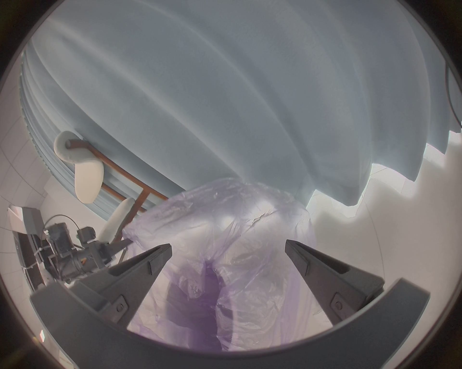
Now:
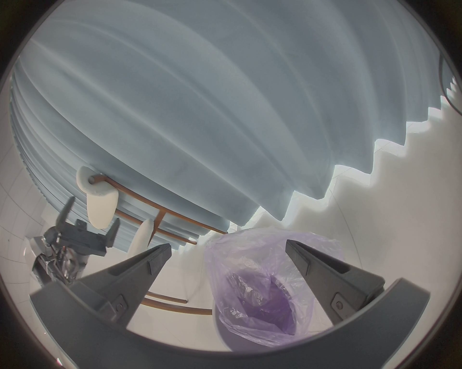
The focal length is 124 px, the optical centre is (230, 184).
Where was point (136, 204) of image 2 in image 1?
[122, 179]
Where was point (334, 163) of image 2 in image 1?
[372, 161]
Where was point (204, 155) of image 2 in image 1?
[184, 102]
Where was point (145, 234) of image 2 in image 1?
[118, 215]
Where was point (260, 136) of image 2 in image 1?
[283, 85]
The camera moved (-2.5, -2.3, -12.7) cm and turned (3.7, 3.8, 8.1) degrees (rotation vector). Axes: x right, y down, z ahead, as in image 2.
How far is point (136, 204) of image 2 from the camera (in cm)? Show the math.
Same point in image 1: (122, 179)
Lens distortion: too large to triangulate
Depth by eye ≈ 56.1 cm
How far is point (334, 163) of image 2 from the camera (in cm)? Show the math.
Same point in image 1: (372, 161)
Lens distortion: too large to triangulate
Depth by eye ≈ 36.4 cm
